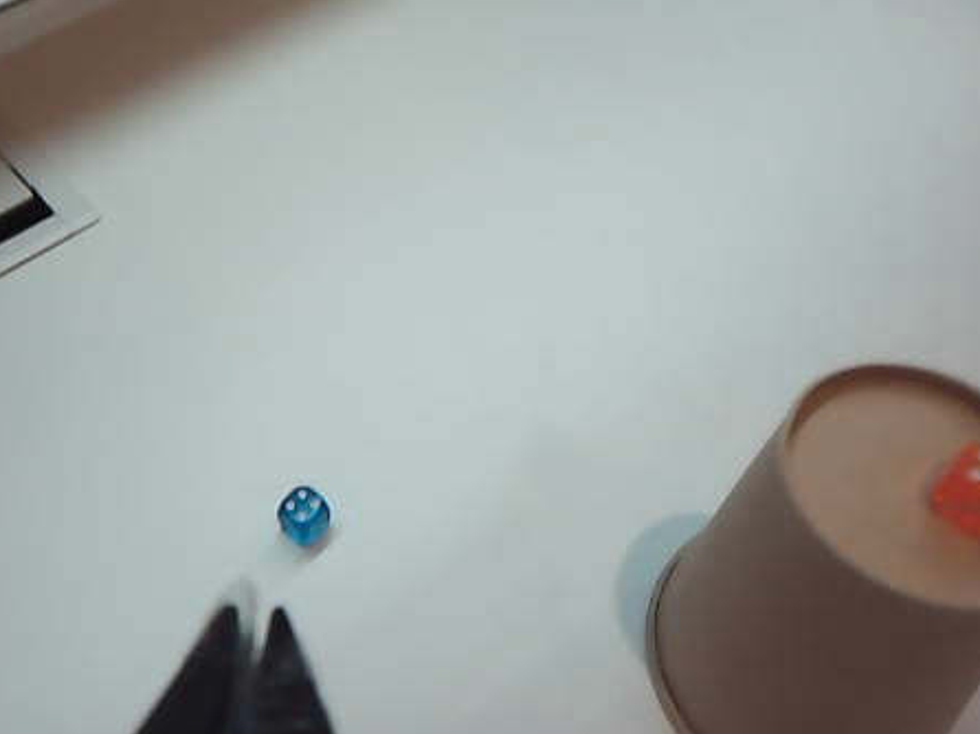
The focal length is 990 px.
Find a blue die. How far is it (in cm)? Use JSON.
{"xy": [306, 515], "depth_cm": 28.4}
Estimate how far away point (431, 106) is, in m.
0.418
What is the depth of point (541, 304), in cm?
34.5
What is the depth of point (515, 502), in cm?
29.6
